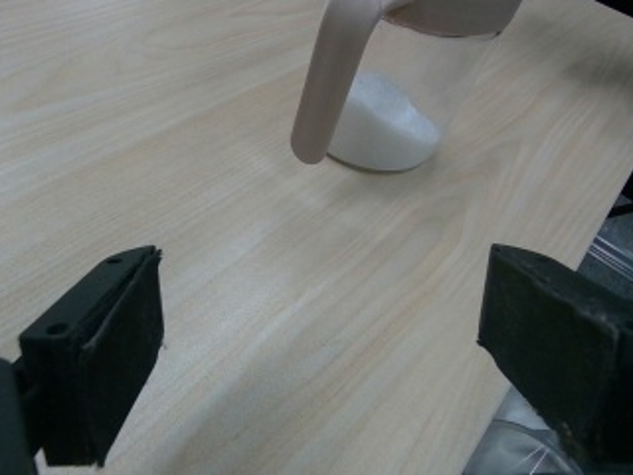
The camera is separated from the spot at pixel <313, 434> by 140 mm.
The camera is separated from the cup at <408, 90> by 190 mm.
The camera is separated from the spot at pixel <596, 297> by 74 mm.
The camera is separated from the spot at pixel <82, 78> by 219 mm.
